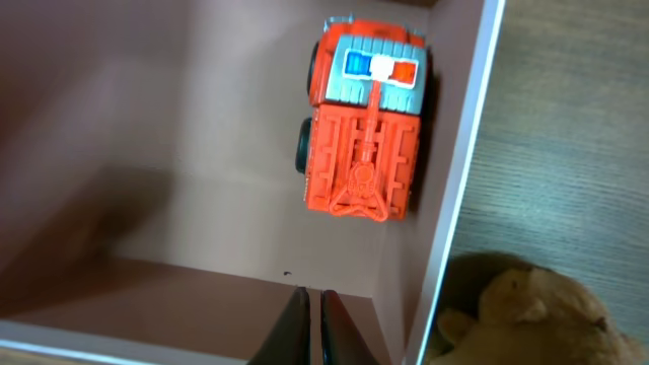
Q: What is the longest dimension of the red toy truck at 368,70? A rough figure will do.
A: Approximately 9 centimetres
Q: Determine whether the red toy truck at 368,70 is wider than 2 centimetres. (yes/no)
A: Yes
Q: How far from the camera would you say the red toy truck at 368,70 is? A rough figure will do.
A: Approximately 14 centimetres
